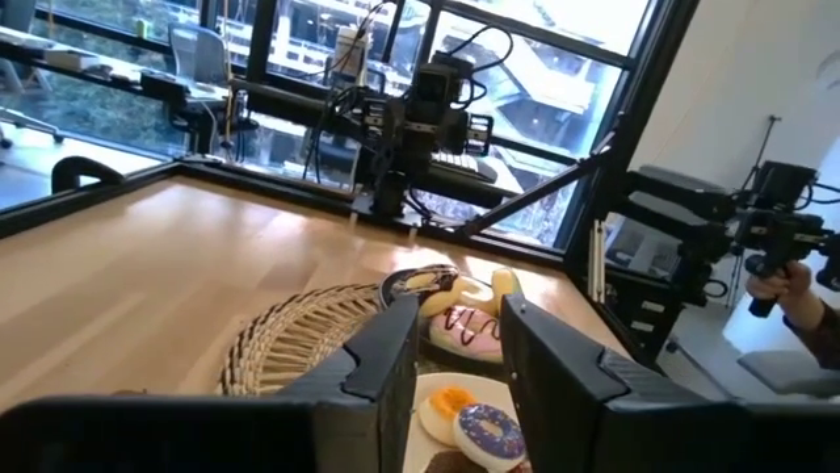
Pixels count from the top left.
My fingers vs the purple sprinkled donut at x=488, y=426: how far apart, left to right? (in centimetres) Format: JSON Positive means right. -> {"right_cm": 3.3}
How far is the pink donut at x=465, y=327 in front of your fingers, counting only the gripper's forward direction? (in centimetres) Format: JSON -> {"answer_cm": 27.8}
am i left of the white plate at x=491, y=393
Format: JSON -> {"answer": true}
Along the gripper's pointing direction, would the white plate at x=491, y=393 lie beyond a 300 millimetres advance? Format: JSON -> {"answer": false}
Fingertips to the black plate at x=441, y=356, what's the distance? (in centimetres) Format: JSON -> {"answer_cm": 30.1}
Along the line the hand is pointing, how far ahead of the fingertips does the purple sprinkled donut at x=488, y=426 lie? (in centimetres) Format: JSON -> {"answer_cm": 13.0}
